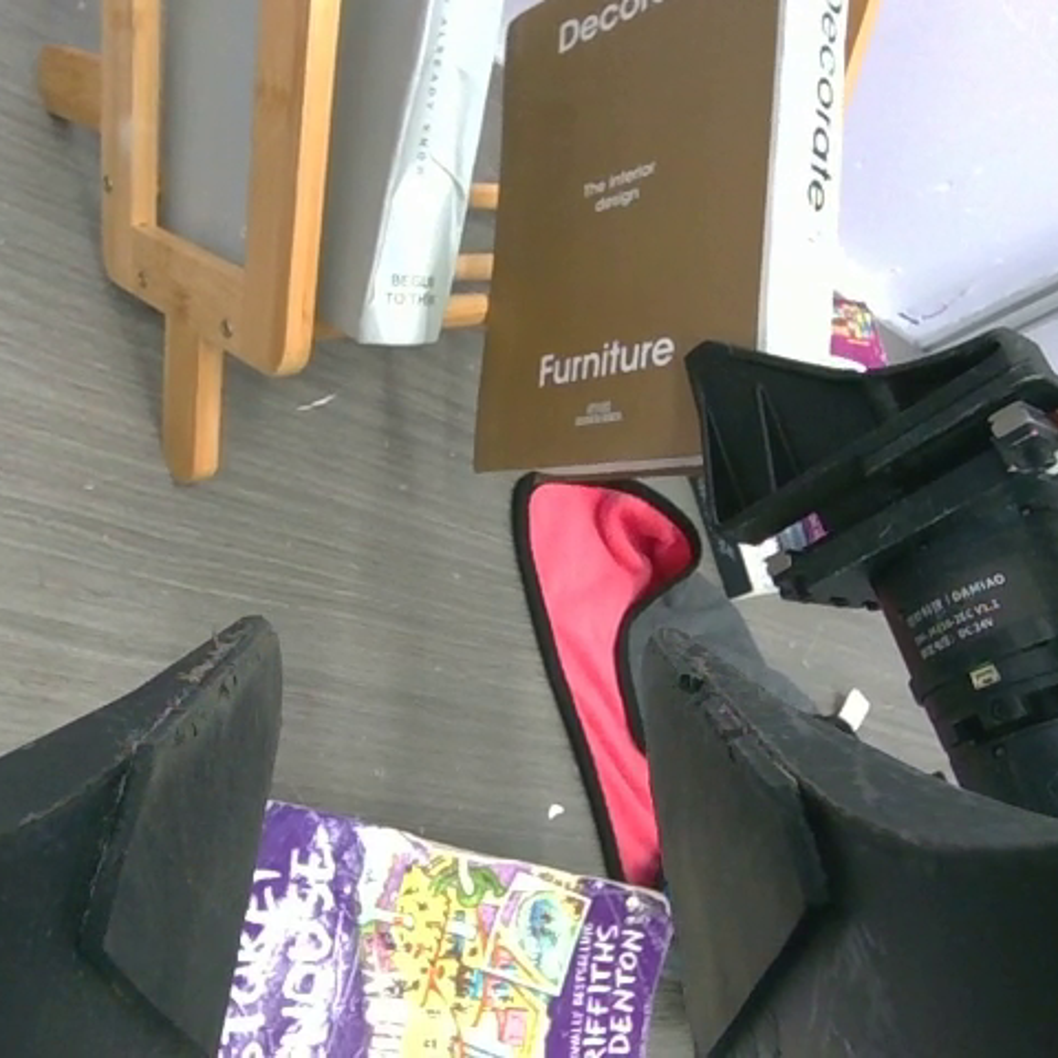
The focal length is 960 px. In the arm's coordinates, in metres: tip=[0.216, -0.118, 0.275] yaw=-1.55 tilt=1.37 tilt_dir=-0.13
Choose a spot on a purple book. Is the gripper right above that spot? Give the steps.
Purple book: at (430, 948)
Where the gripper would land: (16, 841)
Offset right in the picture: about 0.131 m
Offset up in the picture: about -0.035 m
Picture right, in the arm's axes = (cos(yaw), sin(yaw)) = (cos(-1.55), sin(-1.55)) = (0.021, -1.000)
Picture up, in the arm's axes = (-sin(yaw), cos(yaw)) = (1.000, 0.021)
Move = offset right * picture right + offset up * picture up = 0.131 * (0.021, -1.000) + (-0.035) * (1.000, 0.021) = (-0.032, -0.132) m
Goal = tip + move = (0.216, -0.118) + (-0.032, -0.132) = (0.184, -0.250) m
Length of the move = sqrt((-0.032)^2 + (-0.132)^2) = 0.136 m
Lined up (within 0.02 m)? 0.136 >= 0.02, so no
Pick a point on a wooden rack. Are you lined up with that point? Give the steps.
Wooden rack: at (236, 309)
Where the gripper would land: (16, 841)
Offset right in the picture: about 0.017 m
Offset up in the picture: about 0.179 m
Picture right, in the arm's axes = (cos(yaw), sin(yaw)) = (cos(-1.55), sin(-1.55)) = (0.021, -1.000)
Picture up, in the arm's axes = (-sin(yaw), cos(yaw)) = (1.000, 0.021)
Move = offset right * picture right + offset up * picture up = 0.017 * (0.021, -1.000) + 0.179 * (1.000, 0.021) = (0.179, -0.013) m
Goal = tip + move = (0.216, -0.118) + (0.179, -0.013) = (0.395, -0.131) m
Length of the move = sqrt(0.179^2 + (-0.013)^2) = 0.179 m
Lined up (within 0.02 m)? 0.179 >= 0.02, so no
